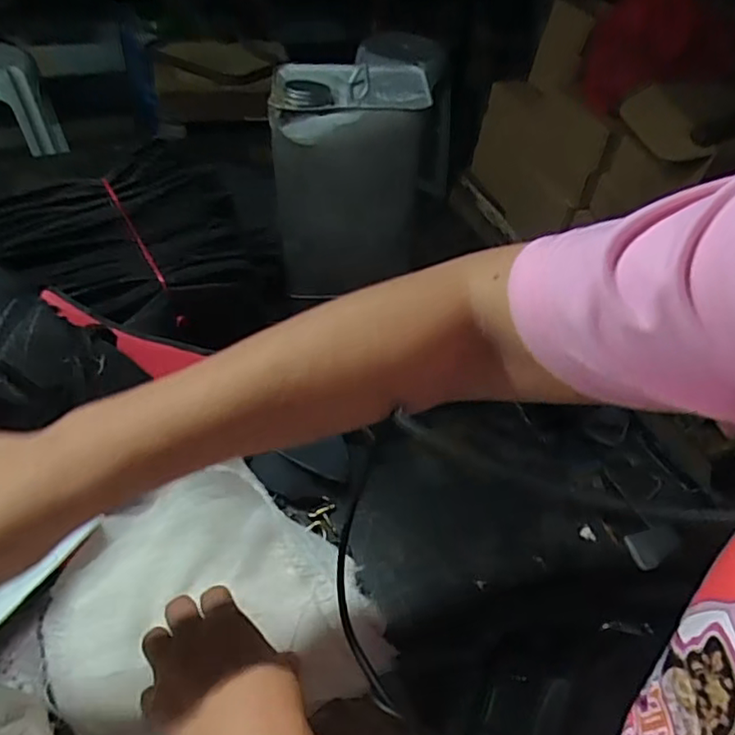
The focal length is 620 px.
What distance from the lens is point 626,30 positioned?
1.035 meters

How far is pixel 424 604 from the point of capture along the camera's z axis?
0.473m

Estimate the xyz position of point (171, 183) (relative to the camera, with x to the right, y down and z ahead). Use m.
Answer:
(-0.199, -0.188, 0.629)

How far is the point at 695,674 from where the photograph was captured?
0.891 ft

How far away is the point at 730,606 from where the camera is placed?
0.870 feet

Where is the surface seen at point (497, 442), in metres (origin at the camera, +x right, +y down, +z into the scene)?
(0.122, 0.071, 0.581)

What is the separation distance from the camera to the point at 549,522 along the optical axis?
0.538 meters

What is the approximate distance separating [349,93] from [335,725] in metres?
0.569

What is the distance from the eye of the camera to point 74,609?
0.433 metres

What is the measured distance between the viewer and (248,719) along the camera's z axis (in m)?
0.299

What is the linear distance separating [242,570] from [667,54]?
1.005m

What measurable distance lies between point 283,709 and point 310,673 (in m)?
0.108

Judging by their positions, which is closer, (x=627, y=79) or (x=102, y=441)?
(x=102, y=441)

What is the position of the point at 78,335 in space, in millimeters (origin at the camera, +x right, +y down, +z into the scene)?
(-222, -25, 475)

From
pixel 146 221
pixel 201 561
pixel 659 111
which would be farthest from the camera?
pixel 659 111

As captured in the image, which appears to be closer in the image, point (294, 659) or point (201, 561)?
point (294, 659)

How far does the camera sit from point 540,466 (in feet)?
1.877

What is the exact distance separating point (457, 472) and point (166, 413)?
1.080 ft

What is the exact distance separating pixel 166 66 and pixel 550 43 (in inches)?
42.78

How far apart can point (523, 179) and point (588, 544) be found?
39.29 inches

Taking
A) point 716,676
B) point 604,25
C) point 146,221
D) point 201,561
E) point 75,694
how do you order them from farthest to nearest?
point 604,25, point 146,221, point 201,561, point 75,694, point 716,676

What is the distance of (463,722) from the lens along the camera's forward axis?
357 millimetres

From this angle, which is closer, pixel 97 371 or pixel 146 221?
pixel 97 371
